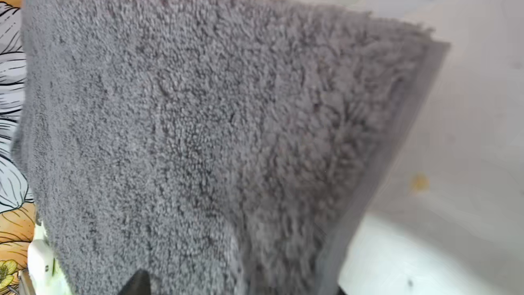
Work out how far left or right the towel at x=217, y=115 is from the claw. Left by 0.4 cm.
How far in front of the tool tip does the towel at x=217, y=115 sit along the tool axis, ignoring sideways offset? ~4.1 cm.
Please report the up or down distance, in the wrist camera image, between the gripper's pointing line and the towel at x=217, y=115. Up by 4.2 cm.
